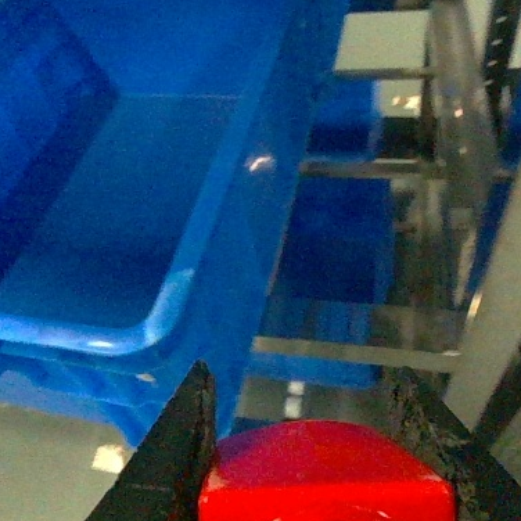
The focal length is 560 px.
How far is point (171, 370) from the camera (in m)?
0.299
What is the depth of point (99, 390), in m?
0.321
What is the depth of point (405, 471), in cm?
7.1
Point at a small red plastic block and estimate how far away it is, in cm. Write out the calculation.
Pixel: (293, 473)
Edge pixels: (209, 474), (435, 474)
Span in pixels = 435 − 209 = 226 px
Actual span ≈ 3.0 cm
Distance from the camera = focal length × actual span / span in pixels = 560 × 3.0 / 226 = 7.4 cm
